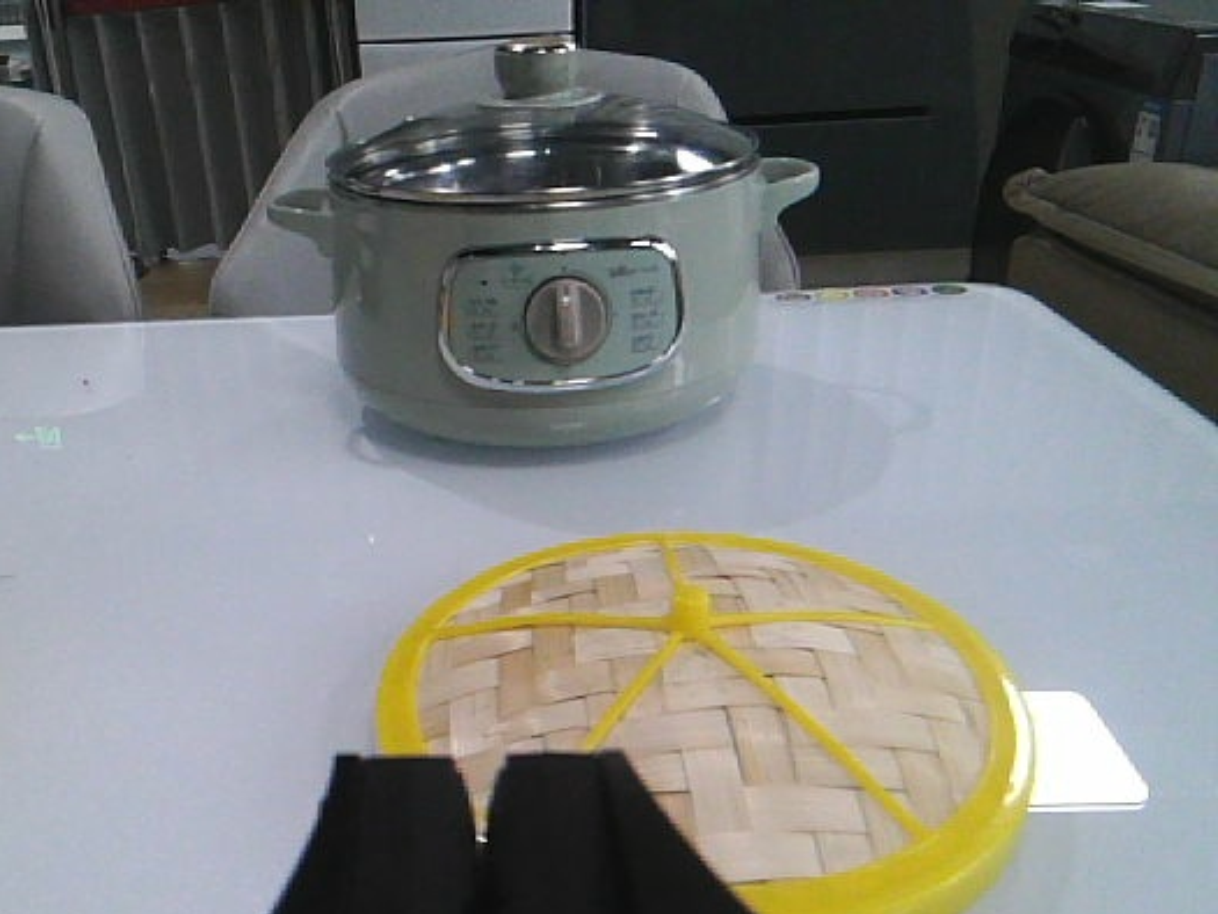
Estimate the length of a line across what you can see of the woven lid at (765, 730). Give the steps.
Real span ~ 21.3 cm
Endpoints: (451, 595), (1013, 838)
Span in the image = sqrt((1013 - 451)**2 + (838 - 595)**2) = 612 px
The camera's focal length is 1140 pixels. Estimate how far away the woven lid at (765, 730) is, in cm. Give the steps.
Depth = focal length * real span / span in the image = 1140 * 21.3 / 612 = 39.7 cm
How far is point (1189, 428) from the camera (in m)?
0.62
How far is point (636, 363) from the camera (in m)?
0.57
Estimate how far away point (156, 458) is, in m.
0.65
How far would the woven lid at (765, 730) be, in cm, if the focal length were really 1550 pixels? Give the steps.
Depth = focal length * real span / span in the image = 1550 * 21.3 / 612 = 53.9 cm
